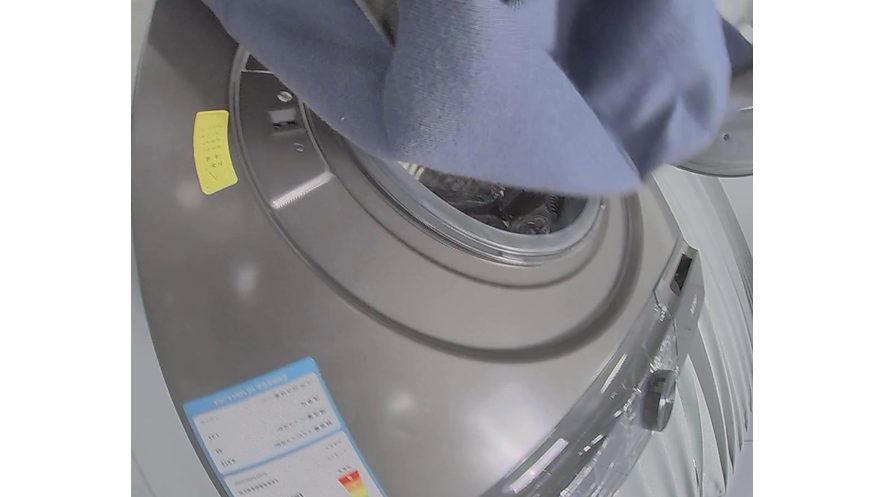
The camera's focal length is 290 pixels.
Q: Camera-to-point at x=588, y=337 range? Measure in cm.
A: 20.9 centimeters.
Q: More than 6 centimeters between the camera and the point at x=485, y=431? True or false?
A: True.
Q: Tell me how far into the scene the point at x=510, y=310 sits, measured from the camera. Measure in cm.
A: 19.3 centimeters.
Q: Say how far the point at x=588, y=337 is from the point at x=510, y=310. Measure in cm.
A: 7.5 centimeters.
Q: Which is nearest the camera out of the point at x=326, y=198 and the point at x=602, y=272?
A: The point at x=326, y=198.
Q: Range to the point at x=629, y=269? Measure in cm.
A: 27.4 centimeters.
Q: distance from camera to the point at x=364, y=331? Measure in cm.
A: 14.0 centimeters.
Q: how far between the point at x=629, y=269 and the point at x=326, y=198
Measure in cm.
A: 29.5 centimeters.
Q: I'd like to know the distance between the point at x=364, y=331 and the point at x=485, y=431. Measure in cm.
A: 8.9 centimeters.
